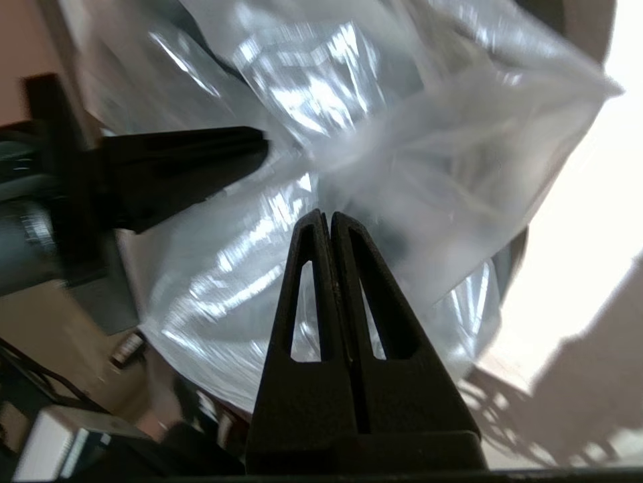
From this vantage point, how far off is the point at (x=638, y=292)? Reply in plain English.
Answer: The point at (x=638, y=292) has a depth from the camera of 0.458 m.
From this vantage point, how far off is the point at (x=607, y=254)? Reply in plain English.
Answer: The point at (x=607, y=254) has a depth from the camera of 0.451 m.
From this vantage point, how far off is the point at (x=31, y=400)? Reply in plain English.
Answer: The point at (x=31, y=400) has a depth from the camera of 0.515 m.
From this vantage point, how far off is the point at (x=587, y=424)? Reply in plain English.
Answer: The point at (x=587, y=424) has a depth from the camera of 0.615 m.
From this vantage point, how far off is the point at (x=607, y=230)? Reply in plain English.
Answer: The point at (x=607, y=230) has a depth from the camera of 0.437 m.
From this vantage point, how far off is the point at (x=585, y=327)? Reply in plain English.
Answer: The point at (x=585, y=327) has a depth from the camera of 0.520 m.
